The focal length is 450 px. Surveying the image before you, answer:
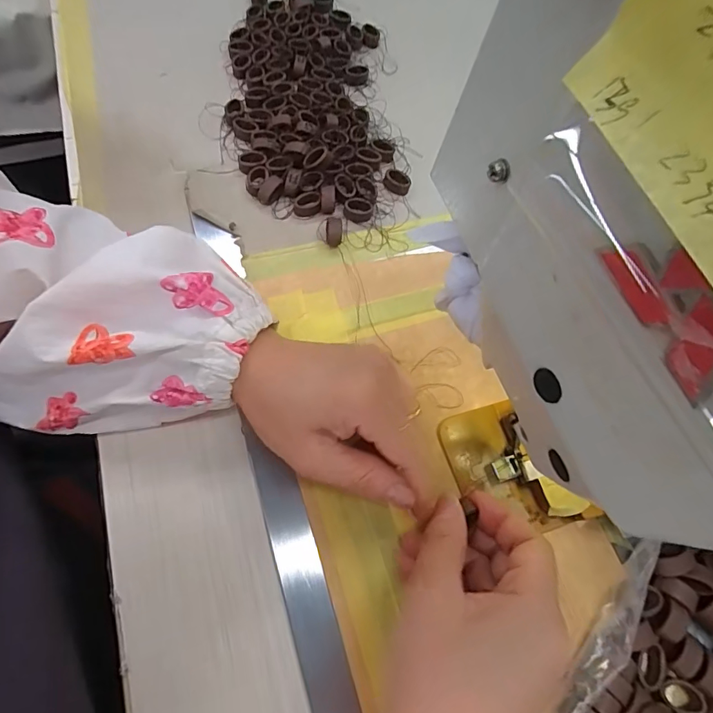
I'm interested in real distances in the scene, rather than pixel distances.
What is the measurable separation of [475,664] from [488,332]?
12.0 centimetres

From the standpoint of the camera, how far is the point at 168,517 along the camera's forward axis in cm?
23.7

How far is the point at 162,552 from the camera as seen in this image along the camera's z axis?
0.232 metres

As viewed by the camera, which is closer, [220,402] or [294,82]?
[220,402]

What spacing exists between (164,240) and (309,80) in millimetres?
236

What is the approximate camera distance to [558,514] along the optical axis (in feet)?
0.841

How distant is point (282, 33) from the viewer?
37.1 cm

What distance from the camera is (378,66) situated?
390 mm

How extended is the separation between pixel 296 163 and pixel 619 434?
0.278m

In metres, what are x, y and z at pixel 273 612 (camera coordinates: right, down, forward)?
(-0.042, 0.128, 0.232)

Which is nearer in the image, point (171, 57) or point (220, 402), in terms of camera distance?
point (220, 402)

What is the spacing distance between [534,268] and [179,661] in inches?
9.13

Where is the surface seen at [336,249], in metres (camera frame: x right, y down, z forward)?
(-0.014, -0.076, 0.312)

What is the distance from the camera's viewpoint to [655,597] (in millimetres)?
248

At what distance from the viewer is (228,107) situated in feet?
1.100

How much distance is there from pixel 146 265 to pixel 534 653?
0.724ft

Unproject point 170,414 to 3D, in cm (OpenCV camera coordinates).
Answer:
(-10.2, 3.1, 24.3)

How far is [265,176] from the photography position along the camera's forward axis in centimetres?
31.6

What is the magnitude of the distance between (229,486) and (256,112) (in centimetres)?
28.0

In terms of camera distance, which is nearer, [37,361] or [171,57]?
[37,361]

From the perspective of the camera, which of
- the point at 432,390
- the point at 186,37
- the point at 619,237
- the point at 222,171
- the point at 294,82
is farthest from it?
the point at 186,37

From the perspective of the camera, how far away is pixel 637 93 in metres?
0.084

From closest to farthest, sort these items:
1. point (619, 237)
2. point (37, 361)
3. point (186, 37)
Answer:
point (619, 237), point (37, 361), point (186, 37)
